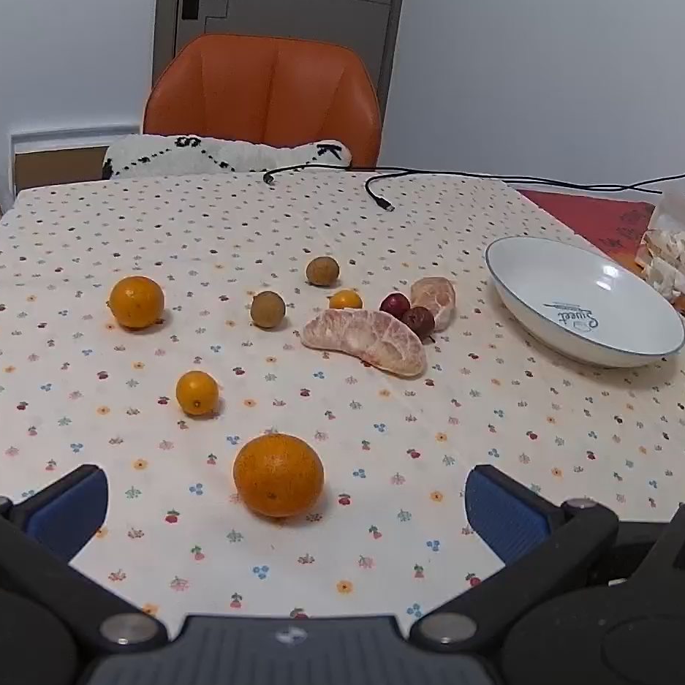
> If the camera may only move in a straight line, which of the peeled citrus segment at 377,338 or the small orange fruit at 276,467 is the shorter trip to bump?
the small orange fruit
> If the only one of the small orange fruit at 276,467 and the peeled citrus segment left unmoved is the one nearest the lens, is the small orange fruit at 276,467 left unmoved?
yes
> If a loop walks image rows from top to bottom, which of the small orange fruit at 276,467 or the peeled citrus segment does it hit first?
the peeled citrus segment
